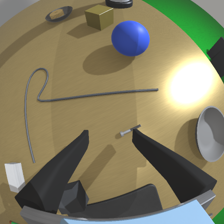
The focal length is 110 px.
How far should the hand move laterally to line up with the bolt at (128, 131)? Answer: 2.7 cm to the right
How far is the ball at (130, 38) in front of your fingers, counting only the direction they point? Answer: approx. 2.6 cm
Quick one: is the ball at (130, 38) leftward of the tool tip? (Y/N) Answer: N
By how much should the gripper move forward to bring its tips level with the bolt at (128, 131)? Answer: approx. 2.2 cm
